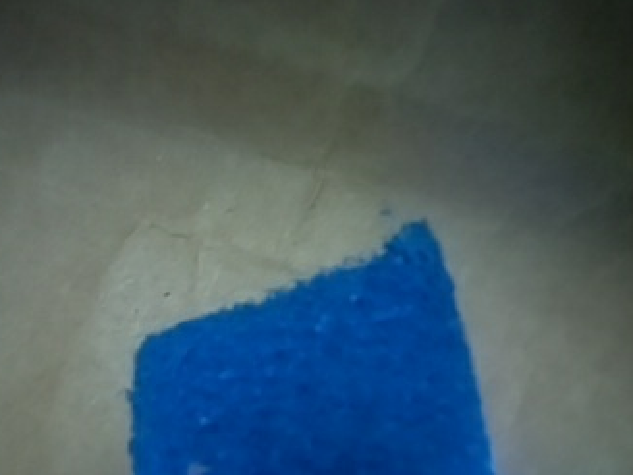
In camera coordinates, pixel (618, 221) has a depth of 3 inches.
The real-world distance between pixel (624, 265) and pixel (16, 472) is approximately 3 inches.
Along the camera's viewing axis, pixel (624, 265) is 3 inches out.
